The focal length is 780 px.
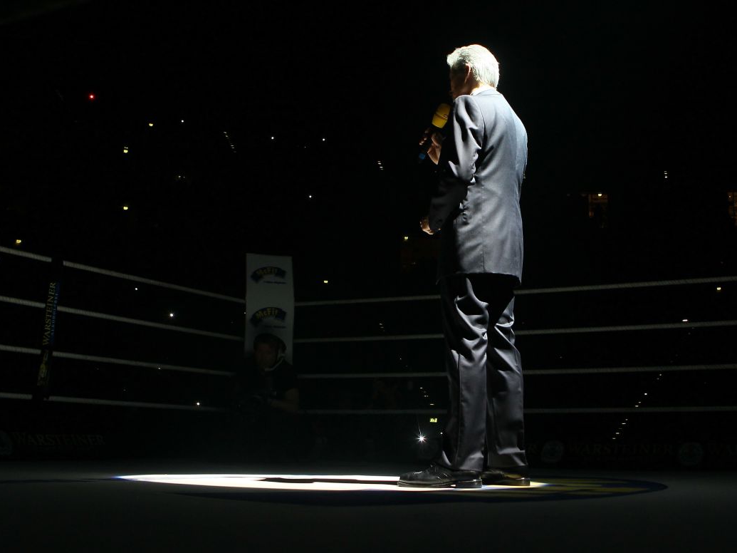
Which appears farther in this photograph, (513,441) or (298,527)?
(513,441)

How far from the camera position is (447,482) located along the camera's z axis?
7.62 feet

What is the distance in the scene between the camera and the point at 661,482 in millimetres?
2848

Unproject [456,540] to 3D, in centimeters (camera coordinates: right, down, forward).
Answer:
(14, 41, 121)

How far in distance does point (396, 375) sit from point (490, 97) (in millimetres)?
2726

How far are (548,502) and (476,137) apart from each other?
1.21m

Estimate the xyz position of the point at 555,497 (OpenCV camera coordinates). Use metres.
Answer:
(0.48, 0.57, 1.99)

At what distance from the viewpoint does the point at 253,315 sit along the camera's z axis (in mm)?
5139

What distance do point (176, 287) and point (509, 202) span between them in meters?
3.00

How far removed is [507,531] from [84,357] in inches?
142

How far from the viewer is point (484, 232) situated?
8.26ft

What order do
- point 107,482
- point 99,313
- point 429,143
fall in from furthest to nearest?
point 99,313
point 429,143
point 107,482

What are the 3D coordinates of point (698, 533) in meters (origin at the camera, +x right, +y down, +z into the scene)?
(0.56, 0.44, 1.33)

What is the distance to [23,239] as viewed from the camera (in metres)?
4.25

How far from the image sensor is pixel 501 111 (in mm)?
2659

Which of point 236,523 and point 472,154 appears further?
point 472,154

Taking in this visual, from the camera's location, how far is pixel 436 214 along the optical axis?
2515mm

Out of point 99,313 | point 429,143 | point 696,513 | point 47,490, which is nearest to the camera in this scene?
point 696,513

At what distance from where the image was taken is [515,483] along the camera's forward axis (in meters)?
2.53

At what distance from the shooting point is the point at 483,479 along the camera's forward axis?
2.57 metres

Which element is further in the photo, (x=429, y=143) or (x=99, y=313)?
(x=99, y=313)

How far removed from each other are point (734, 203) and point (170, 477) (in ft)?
18.1

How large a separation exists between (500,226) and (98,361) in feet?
9.47
